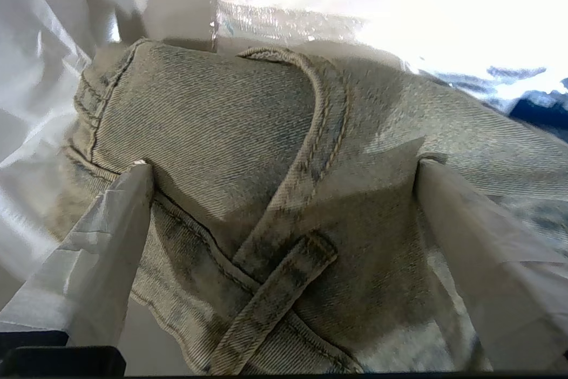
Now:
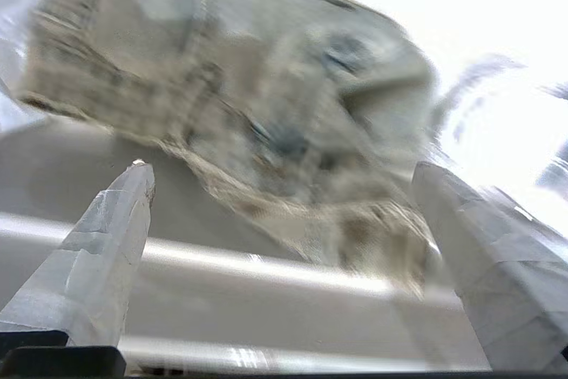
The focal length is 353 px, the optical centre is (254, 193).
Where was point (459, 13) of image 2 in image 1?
out of view
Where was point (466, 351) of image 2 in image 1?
out of view
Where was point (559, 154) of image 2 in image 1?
out of view
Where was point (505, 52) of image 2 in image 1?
out of view
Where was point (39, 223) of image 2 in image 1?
out of view
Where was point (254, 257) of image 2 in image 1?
out of view
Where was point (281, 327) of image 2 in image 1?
out of view
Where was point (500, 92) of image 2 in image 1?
out of view
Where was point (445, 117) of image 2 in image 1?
out of view
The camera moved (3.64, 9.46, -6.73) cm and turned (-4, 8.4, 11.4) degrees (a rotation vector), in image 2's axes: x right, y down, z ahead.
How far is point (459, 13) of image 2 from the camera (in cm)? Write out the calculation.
Same point in image 1: out of view, so can't triangulate
Depth by eye ≈ 30.2 cm
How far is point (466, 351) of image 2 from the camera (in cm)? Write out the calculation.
Same point in image 1: out of view, so can't triangulate
Depth by eye ≈ 25.0 cm
